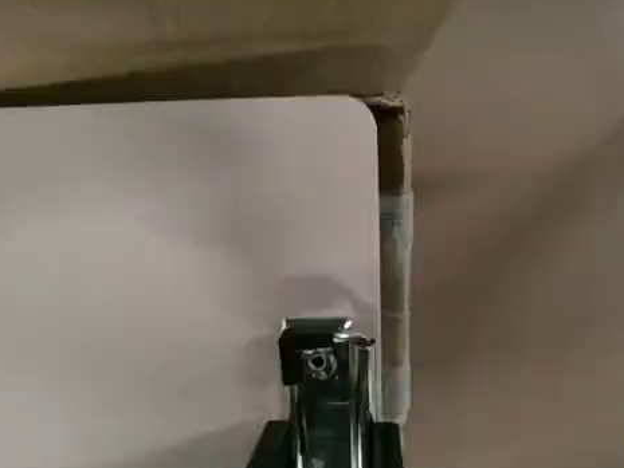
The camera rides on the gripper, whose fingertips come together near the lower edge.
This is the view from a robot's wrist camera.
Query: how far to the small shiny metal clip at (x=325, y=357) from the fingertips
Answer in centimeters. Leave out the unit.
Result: 3.7
